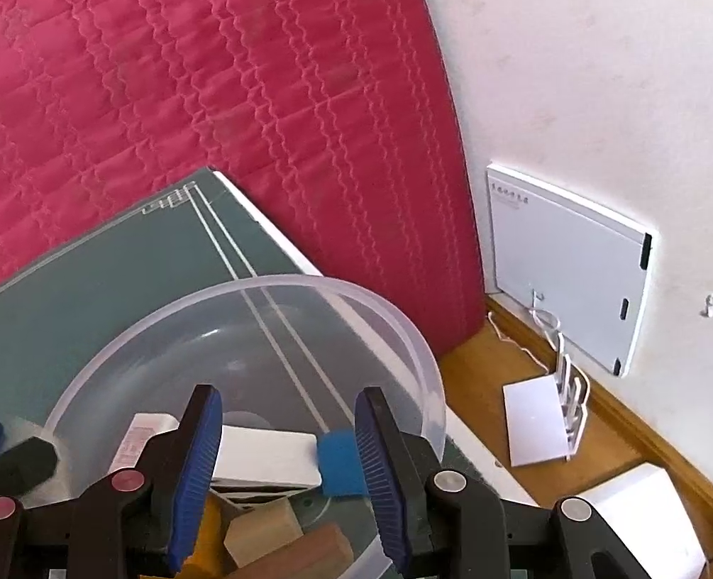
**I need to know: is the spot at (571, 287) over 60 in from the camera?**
No.

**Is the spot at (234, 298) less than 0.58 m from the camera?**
Yes.

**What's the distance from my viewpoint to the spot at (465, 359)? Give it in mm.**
Around 1128 mm.

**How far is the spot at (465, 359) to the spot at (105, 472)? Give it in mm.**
Around 1015 mm.

